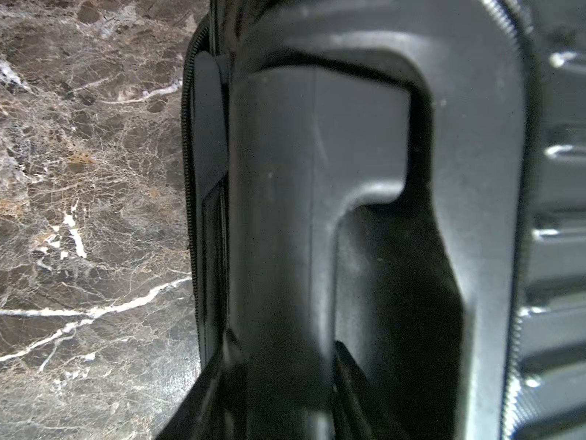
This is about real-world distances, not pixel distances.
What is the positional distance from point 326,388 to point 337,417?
0.01 metres

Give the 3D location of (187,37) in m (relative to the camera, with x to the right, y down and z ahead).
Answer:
(-0.100, -0.161, 0.223)

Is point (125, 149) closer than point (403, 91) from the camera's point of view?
No

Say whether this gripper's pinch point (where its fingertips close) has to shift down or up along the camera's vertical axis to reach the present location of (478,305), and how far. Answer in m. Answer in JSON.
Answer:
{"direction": "up", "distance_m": 0.024}

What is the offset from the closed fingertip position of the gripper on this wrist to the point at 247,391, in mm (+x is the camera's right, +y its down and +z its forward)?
(-8, -2, -25)

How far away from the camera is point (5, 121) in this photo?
0.623ft

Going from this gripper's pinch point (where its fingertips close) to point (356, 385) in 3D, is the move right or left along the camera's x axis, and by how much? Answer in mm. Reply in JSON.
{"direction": "right", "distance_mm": 24}

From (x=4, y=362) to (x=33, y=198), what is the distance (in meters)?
0.14

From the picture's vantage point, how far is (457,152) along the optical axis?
0.07 meters

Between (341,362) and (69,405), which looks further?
(69,405)

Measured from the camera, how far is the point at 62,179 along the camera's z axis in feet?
0.67

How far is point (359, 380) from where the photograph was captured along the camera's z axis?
7.4 cm

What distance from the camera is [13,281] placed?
7.95 inches

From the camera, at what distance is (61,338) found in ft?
0.71

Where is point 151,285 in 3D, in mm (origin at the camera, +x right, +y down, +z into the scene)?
(-140, 60, 235)

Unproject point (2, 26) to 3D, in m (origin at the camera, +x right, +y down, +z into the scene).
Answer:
(-0.238, -0.149, 0.183)

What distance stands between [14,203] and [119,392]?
190 millimetres

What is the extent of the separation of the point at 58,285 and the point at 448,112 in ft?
1.00

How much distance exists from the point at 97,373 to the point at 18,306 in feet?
0.29

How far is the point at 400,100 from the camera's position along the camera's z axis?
6.5 centimetres

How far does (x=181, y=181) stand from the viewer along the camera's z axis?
23.4 centimetres

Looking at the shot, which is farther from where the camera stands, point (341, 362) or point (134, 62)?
point (134, 62)

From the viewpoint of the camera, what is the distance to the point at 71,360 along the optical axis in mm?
221

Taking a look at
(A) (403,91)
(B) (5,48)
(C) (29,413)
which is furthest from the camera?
(C) (29,413)

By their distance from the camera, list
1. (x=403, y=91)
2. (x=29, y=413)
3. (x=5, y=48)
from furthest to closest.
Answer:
(x=29, y=413) → (x=5, y=48) → (x=403, y=91)

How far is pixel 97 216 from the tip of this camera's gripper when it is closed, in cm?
21.8

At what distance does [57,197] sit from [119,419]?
0.688ft
